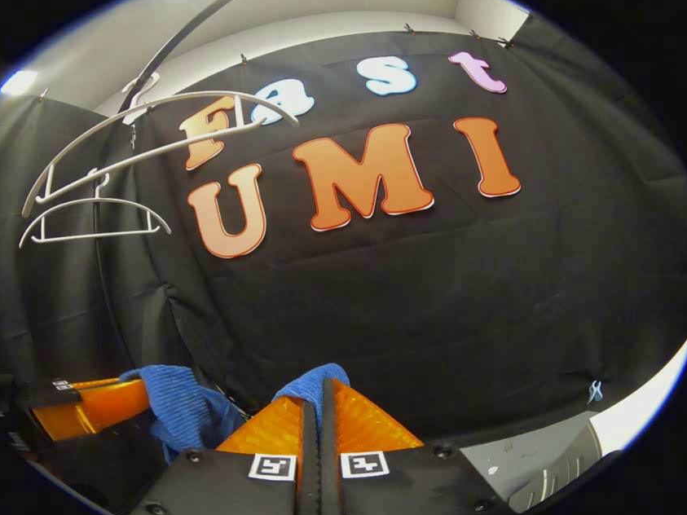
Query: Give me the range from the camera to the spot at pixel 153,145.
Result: Close to 86.2 cm.
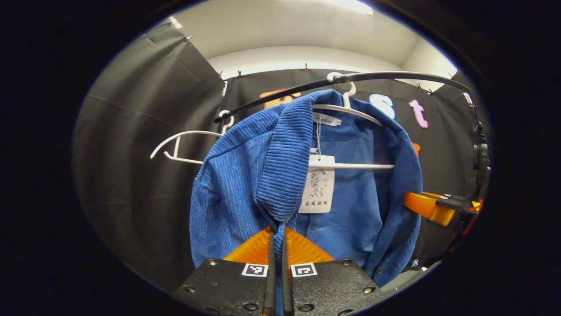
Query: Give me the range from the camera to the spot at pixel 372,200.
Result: Close to 19.4 cm.
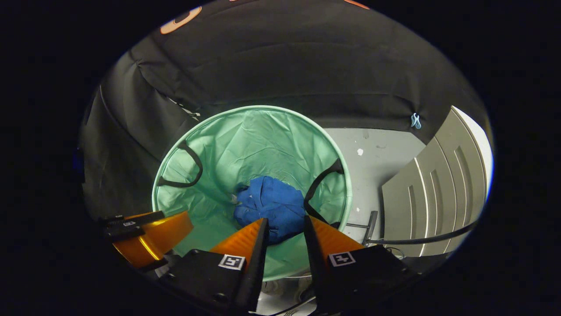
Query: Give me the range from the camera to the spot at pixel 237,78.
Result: Close to 59.5 cm.
